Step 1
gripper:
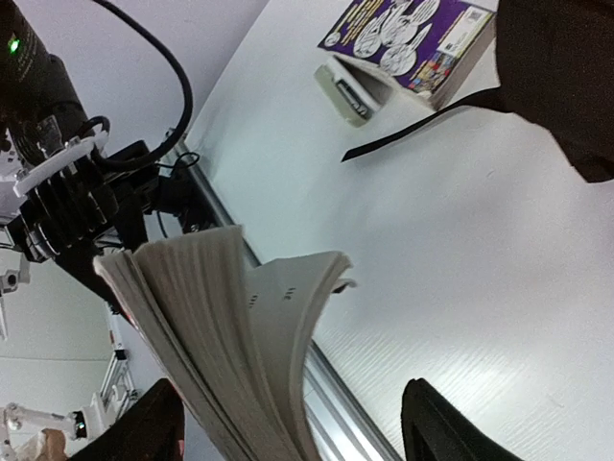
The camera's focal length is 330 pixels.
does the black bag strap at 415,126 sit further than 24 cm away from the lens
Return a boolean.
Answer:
true
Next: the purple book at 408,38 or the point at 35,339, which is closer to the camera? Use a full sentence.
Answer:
Measured from the camera, the closer of the purple book at 408,38 and the point at 35,339 is the purple book at 408,38.
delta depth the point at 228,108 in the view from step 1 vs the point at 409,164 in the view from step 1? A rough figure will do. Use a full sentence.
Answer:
Behind the point at 409,164 in the view from step 1, at a greater camera distance, sits the point at 228,108 in the view from step 1, by 25 cm.
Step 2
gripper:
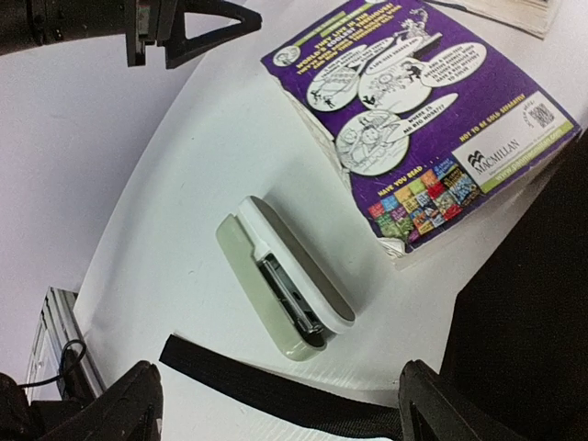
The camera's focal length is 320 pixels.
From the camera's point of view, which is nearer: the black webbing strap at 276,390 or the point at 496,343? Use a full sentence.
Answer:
Out of the black webbing strap at 276,390 and the point at 496,343, closest to the camera is the point at 496,343.
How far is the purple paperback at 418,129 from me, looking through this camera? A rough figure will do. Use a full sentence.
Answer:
The purple paperback at 418,129 is at a depth of 16 cm.
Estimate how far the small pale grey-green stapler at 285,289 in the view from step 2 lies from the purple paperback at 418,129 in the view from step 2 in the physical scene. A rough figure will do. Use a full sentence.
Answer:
Measured point to point, the purple paperback at 418,129 in the view from step 2 and the small pale grey-green stapler at 285,289 in the view from step 2 are 11 cm apart.
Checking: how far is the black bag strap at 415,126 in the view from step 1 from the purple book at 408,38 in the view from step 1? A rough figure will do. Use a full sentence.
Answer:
A straight line from the black bag strap at 415,126 in the view from step 1 to the purple book at 408,38 in the view from step 1 would be 10 cm long.
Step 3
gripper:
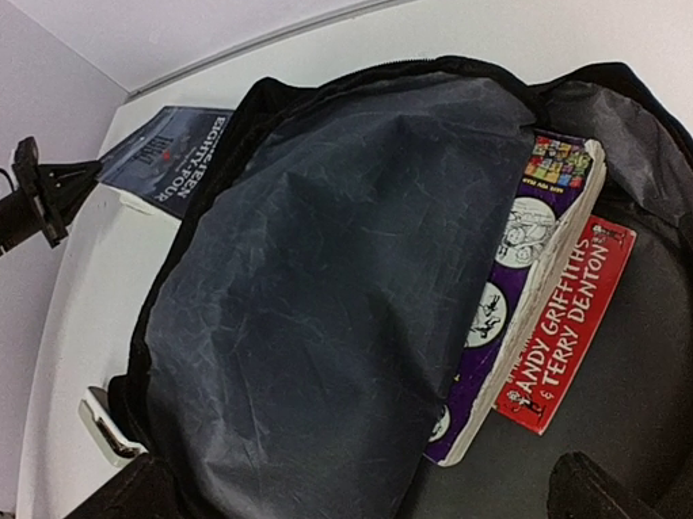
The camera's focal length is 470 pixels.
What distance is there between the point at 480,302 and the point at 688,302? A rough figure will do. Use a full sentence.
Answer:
The actual distance between the point at 480,302 and the point at 688,302 is close to 13 cm.
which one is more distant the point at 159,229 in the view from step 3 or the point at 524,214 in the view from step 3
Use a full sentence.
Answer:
Looking at the point at 159,229 in the view from step 3 and the point at 524,214 in the view from step 3, the one further back is the point at 159,229 in the view from step 3.
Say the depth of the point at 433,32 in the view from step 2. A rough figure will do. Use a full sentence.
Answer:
From the lens, the point at 433,32 in the view from step 2 is about 17 cm away.
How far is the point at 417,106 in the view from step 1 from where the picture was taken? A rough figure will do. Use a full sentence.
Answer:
Measured from the camera, the point at 417,106 in the view from step 1 is 31 cm away.
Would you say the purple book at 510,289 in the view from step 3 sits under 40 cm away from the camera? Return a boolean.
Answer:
true
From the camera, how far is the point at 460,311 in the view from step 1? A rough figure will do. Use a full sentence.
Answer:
The point at 460,311 in the view from step 1 is at a depth of 26 cm.
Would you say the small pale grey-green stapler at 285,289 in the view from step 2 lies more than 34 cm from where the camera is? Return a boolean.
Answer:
false
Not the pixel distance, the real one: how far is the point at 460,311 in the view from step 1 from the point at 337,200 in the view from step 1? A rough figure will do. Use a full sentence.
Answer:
The segment joining the point at 460,311 in the view from step 1 and the point at 337,200 in the view from step 1 has a length of 18 cm.
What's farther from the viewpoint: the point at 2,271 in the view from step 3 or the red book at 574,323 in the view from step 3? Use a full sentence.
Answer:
Between the point at 2,271 in the view from step 3 and the red book at 574,323 in the view from step 3, the greater distance from the camera belongs to the point at 2,271 in the view from step 3.
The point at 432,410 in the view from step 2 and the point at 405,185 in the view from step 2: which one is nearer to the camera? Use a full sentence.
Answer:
The point at 432,410 in the view from step 2 and the point at 405,185 in the view from step 2 differ in depth, and the closer of them is the point at 432,410 in the view from step 2.
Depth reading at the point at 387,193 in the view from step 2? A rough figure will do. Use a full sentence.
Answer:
The point at 387,193 in the view from step 2 is at a depth of 16 cm.
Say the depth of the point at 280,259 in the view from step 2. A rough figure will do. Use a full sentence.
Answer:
The photo places the point at 280,259 in the view from step 2 at a depth of 17 cm.
